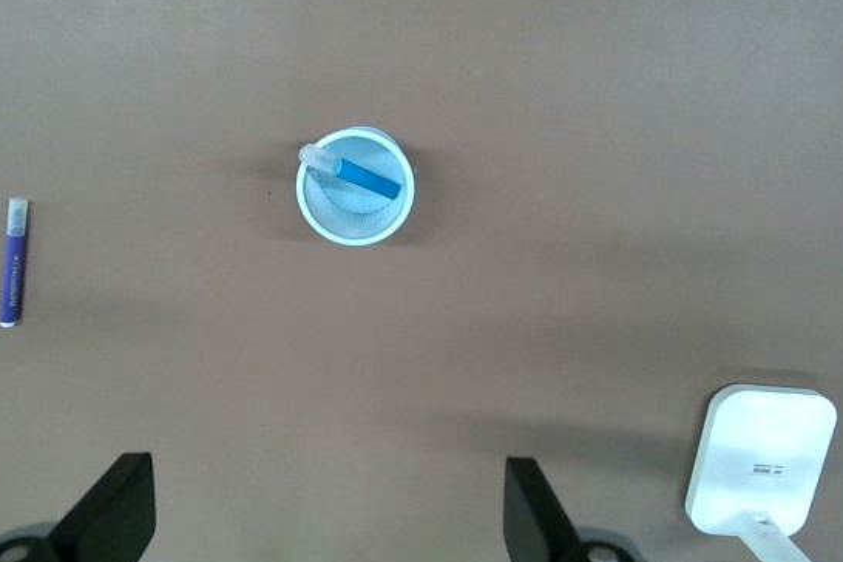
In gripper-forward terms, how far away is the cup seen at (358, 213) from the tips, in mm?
~398 mm

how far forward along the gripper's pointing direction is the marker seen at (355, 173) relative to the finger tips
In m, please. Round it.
~0.33 m

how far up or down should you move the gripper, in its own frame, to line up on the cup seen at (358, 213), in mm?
51 mm up

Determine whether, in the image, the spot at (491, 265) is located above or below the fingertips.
above

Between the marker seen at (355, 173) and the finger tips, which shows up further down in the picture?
the finger tips

